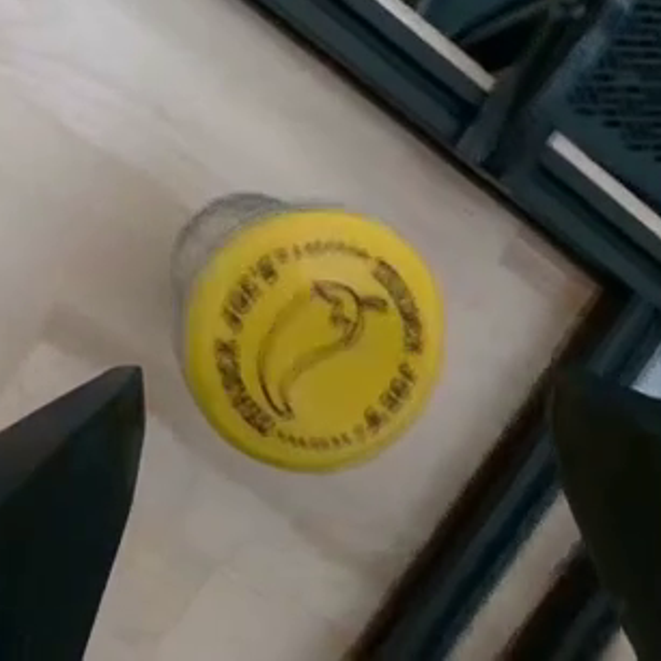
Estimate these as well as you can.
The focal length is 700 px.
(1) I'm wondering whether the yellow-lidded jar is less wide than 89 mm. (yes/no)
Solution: Yes.
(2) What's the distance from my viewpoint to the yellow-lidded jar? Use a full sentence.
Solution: The scene depth at the yellow-lidded jar is 125 mm.
